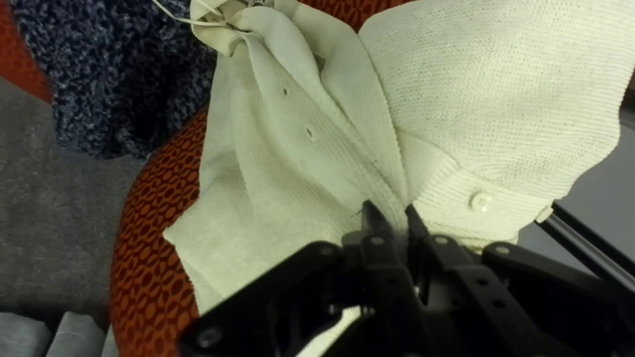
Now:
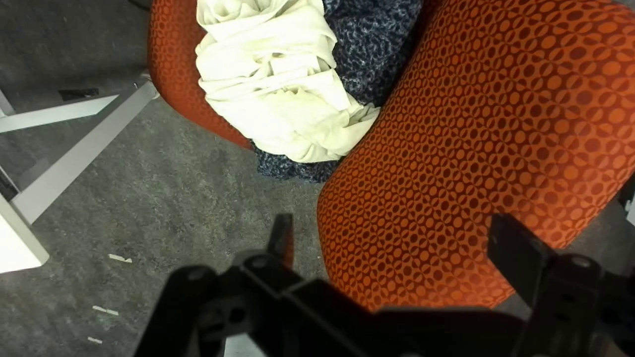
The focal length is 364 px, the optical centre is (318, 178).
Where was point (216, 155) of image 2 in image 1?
[19, 104]
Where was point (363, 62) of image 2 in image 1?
out of view
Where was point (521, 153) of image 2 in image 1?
hidden
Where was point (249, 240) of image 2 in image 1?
[43, 230]
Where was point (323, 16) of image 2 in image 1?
out of view
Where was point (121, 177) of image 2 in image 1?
out of view
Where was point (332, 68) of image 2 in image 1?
out of view
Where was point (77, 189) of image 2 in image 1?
out of view
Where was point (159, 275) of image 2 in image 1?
out of view
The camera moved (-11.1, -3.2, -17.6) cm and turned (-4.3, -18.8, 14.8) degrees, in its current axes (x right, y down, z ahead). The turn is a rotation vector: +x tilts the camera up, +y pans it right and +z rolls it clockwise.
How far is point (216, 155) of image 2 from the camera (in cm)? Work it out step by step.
Match in image 1: (19, 104)
Lens distortion: small
Corrected for the turn = (19, 104) rotated by (4.3, 18.8, -14.8) degrees = (169, 143)
Shift in x = 169 - 216 = -47 px
Pixels from centre = 169 - 318 = -149 px
Depth = (focal length · move right - pixels from centre · move ahead) / shift = (364 · (-11.1) - (-149) · (-17.6)) / (-47) = (-4040.4 - 2622.4) / (-47) = -6662.8 / (-47) = 141.8 cm
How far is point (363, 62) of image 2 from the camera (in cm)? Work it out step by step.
Match in image 1: out of view, so can't triangulate
Estimated depth ≈ 55.8 cm
